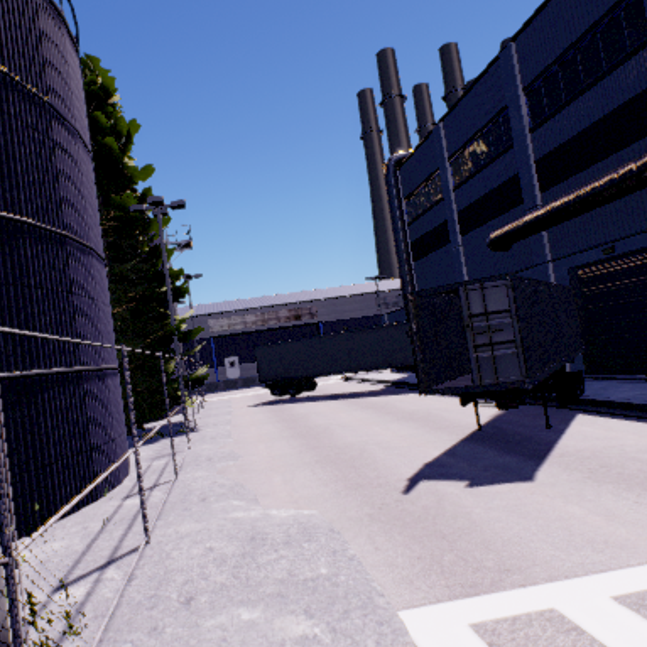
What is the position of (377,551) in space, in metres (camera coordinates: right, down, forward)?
(0.67, 3.01, 7.18)

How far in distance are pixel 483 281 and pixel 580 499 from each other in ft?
16.5

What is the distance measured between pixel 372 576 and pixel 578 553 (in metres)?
2.37

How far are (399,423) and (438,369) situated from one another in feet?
17.5

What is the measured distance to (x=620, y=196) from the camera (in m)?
19.1

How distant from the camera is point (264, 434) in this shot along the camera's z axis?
19512mm

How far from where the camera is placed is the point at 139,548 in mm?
7954

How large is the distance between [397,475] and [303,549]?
14.1 ft

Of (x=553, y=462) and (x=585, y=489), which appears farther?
(x=553, y=462)

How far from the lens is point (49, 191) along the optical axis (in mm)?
11475

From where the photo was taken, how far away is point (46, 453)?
32.9ft

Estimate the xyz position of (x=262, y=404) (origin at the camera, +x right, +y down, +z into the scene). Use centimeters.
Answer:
(-392, 506, 3304)

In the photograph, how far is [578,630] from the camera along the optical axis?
490 centimetres

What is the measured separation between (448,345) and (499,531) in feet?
24.3

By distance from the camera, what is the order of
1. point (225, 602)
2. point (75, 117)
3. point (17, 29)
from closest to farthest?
point (225, 602) < point (17, 29) < point (75, 117)

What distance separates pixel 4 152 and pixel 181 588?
894 cm

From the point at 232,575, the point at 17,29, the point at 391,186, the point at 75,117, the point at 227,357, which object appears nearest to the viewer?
the point at 232,575

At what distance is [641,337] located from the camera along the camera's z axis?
20935mm

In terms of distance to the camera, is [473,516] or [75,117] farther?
[75,117]

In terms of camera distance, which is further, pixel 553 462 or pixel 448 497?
pixel 553 462

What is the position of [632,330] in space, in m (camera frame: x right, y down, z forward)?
(11.24, 0.29, 21.29)

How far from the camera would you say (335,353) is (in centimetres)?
3199

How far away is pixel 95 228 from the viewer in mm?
14195
